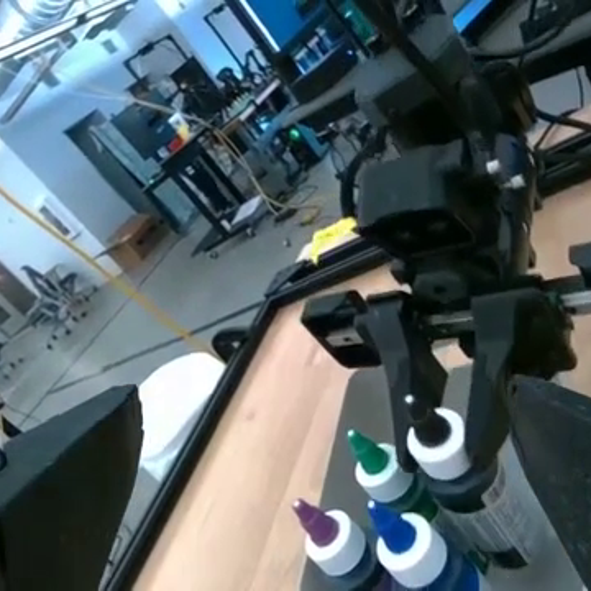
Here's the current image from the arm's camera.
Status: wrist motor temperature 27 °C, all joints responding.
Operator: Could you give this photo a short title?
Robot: Robot gripper among colourful bottles
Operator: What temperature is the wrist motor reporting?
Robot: The wrist motor is reporting 27 °C.
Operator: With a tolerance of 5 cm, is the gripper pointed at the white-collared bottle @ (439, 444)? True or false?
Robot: false
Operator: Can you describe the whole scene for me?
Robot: A black robotic gripper is at a dark-capped bottle on a wooden-topped table, with green, purple and blue-tipped bottles close by. Dark fingers from the camera's own gripper show at the sides. Behind the table is a workshop-like room with equipment, cables, a cardboard box and office chairs.
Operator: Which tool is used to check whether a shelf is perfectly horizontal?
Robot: A spirit level
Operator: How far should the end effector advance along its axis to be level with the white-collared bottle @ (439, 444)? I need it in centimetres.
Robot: Roughly 9.8 cm ahead of the tips.
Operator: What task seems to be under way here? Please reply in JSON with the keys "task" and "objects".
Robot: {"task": "handling squeeze bottles with a robotic gripper", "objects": ["robotic gripper", "squeeze bottles"]}
